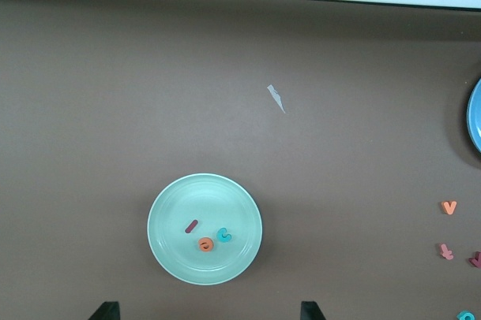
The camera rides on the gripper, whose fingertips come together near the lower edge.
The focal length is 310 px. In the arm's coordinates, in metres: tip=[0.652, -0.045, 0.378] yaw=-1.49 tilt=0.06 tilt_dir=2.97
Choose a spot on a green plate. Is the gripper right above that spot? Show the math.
Green plate: pixel (209, 199)
Spot straight below the gripper: (228, 197)
Gap right in the image ≈ -0.032 m
Gap up in the image ≈ -0.002 m
Image right, in the arm's axes = (cos(yaw), sin(yaw)) = (cos(-1.49), sin(-1.49)) = (0.081, -0.997)
Image up, in the arm's axes = (-sin(yaw), cos(yaw)) = (0.997, 0.081)
Move = gap right × image right + gap up × image up = -0.032 × (0.081, -0.997) + (-0.002) × (0.997, 0.081) = (-0.005, 0.032) m
Goal = tip + move = (0.652, -0.045) + (-0.005, 0.032) = (0.647, -0.013) m
Distance to move = √((-0.005)² + 0.032²) = 0.032 m
Lined up (within 0.02 m)? 0.032 ≥ 0.02, so no
